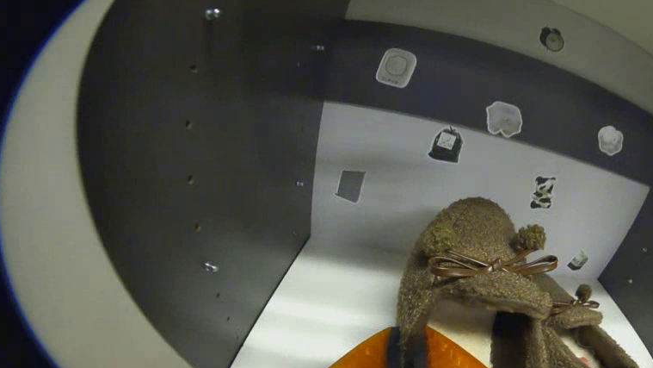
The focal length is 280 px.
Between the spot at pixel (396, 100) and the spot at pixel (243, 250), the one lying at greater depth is the spot at pixel (396, 100).
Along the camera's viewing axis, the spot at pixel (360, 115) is 30.4 cm out.
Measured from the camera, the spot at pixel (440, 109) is 27.4 cm away.
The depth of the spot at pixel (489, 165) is 28.0 cm.
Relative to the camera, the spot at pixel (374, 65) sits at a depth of 27.8 cm.
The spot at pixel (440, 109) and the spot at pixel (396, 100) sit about 5.1 cm from each other.
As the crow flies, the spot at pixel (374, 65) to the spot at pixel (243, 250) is 24.7 cm.
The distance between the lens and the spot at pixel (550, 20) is 18.7 cm.
